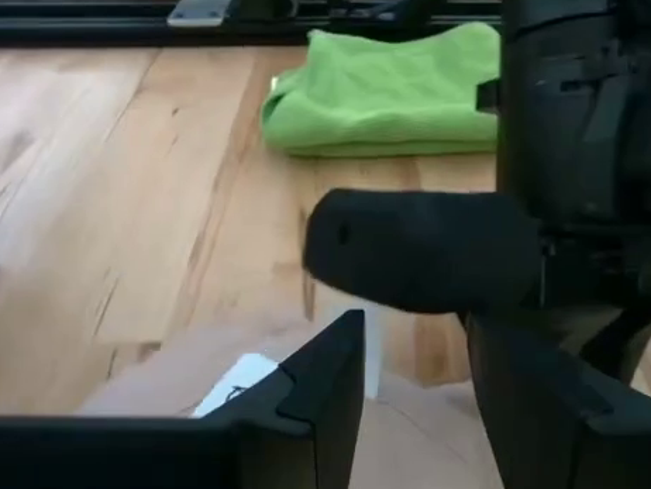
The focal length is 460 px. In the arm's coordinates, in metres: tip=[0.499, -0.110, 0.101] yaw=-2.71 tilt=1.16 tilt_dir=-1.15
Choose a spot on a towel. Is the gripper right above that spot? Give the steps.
Towel: at (375, 100)
Where the gripper would land: (403, 484)
Offset right in the image: about -0.013 m
Offset up in the image: about 0.254 m
Image right, in the arm's axes = (cos(yaw), sin(yaw)) = (cos(-2.71), sin(-2.71)) = (-0.908, -0.418)
Image up, in the arm's axes = (-sin(yaw), cos(yaw)) = (0.418, -0.908)
Move = offset right * image right + offset up * image up = -0.013 * (-0.908, -0.418) + 0.254 * (0.418, -0.908) = (0.118, -0.225) m
Target = tip + move = (0.499, -0.110) + (0.118, -0.225) = (0.617, -0.335) m
Length of the move = sqrt(0.118^2 + (-0.225)^2) = 0.254 m
Lined up (within 0.02 m)? 0.254 >= 0.02, so no
